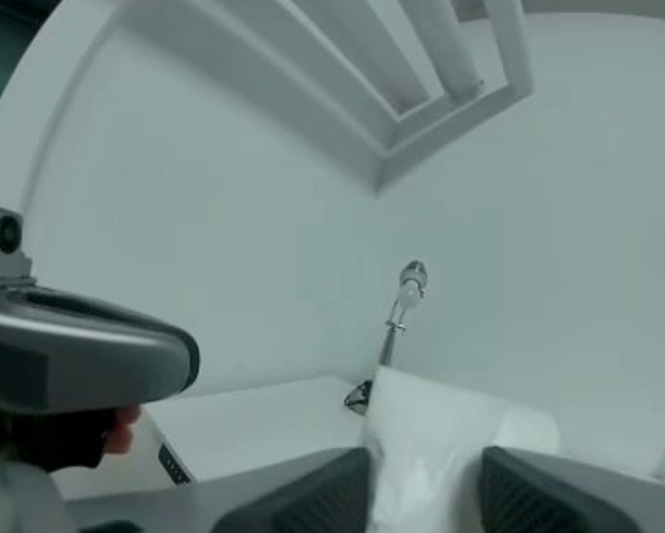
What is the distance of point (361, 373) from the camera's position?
945mm

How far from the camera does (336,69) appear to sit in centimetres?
89.6

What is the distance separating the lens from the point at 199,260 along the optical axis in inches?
27.09

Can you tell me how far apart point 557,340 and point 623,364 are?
0.614 feet

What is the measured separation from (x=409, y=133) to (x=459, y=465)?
1170 mm

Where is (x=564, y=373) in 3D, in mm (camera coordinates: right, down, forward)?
(574, 262, 503)

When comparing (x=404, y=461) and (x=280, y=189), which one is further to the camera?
(x=280, y=189)

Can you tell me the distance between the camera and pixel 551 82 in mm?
698

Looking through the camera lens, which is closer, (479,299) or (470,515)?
(470,515)

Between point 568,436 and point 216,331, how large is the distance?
955 mm

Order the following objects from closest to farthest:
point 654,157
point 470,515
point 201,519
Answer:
point 201,519
point 470,515
point 654,157

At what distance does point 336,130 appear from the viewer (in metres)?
0.93

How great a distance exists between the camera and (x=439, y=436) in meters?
0.10

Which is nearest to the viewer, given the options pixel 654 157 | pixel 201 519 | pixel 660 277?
pixel 201 519

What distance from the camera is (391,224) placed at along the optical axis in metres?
1.00

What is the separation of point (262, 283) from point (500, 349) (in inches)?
27.11

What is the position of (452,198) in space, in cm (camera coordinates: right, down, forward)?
(38.0, -23.6, 85.7)

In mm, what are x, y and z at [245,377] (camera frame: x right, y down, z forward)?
(-256, 301, 769)

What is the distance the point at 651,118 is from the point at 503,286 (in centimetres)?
73.0

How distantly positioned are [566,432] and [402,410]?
73.5cm

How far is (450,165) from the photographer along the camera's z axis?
35.17 inches

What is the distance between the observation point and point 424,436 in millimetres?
99
